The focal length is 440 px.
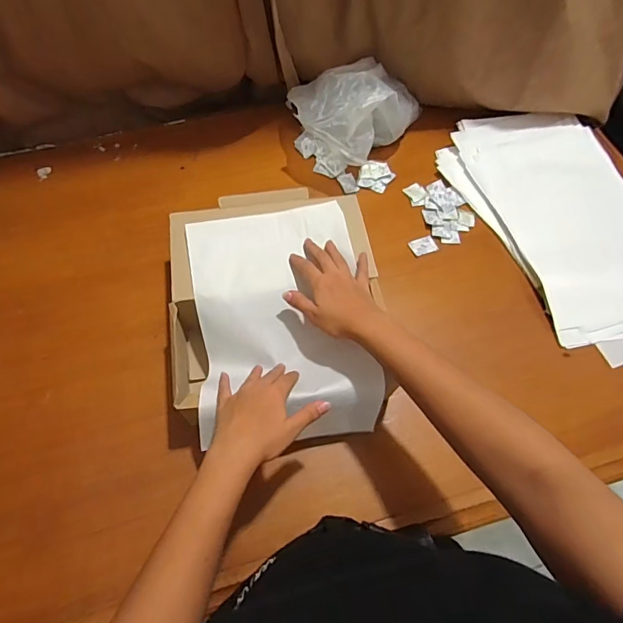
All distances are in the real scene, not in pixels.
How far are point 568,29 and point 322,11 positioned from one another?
1.216 ft

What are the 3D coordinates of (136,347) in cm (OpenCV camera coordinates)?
(-25.3, 5.1, 62.1)

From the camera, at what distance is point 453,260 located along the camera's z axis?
2.356 ft

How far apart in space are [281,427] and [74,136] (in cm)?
73.2

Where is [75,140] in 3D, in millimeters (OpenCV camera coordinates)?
(-453, -328, 797)

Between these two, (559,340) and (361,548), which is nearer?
(361,548)

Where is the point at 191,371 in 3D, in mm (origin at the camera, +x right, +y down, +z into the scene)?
(-171, 84, 615)

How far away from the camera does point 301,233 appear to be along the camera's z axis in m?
0.599

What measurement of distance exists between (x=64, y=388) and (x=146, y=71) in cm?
55.0

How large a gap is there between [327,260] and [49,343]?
0.426 meters

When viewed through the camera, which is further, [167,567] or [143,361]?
[143,361]

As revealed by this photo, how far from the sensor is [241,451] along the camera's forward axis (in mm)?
401

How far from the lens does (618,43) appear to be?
29.44 inches

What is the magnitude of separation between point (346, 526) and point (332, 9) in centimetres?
72.2

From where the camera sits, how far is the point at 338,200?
61.5 cm

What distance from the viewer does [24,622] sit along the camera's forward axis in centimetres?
49.7

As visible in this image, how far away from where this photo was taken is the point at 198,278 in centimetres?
56.4

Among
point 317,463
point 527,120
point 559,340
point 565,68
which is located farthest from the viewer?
point 527,120

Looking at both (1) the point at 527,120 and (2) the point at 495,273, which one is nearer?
(2) the point at 495,273

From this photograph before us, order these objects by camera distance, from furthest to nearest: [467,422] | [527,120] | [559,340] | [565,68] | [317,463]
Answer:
1. [527,120]
2. [565,68]
3. [559,340]
4. [317,463]
5. [467,422]

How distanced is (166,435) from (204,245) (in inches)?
10.14

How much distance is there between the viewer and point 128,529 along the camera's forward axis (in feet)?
1.752

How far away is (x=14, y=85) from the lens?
69.4 cm
